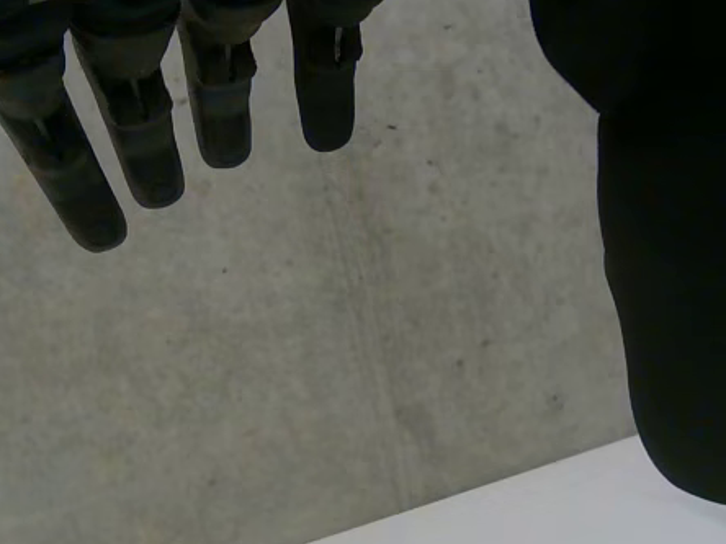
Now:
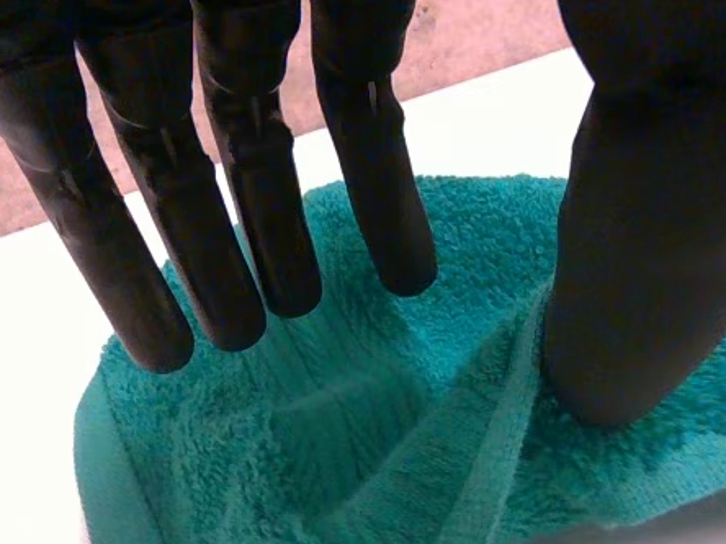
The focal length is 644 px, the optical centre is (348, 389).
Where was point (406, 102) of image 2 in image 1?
[538, 471]
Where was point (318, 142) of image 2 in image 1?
[463, 510]
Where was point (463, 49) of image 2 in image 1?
[588, 426]
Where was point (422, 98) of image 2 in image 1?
[552, 469]
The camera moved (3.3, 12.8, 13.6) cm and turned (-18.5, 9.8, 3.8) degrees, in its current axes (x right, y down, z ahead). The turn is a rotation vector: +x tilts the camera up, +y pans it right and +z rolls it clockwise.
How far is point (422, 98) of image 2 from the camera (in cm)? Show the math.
In image 1: (552, 469)
Lens distortion: small
With the camera's turn undone = (552, 469) rotated by (18.5, -9.8, -3.8) degrees = (435, 250)
Disparity in y = 250 - 98 = 152 px
Pixels from centre = 250 - 389 = -139 px
Depth = (focal length * move down - pixels from centre * move ahead) / disparity = (644 * 12.8 - (-139) * 13.6) / 152 = (8243.2 - (-1890.4)) / 152 = 10133.6 / 152 = 66.7 cm
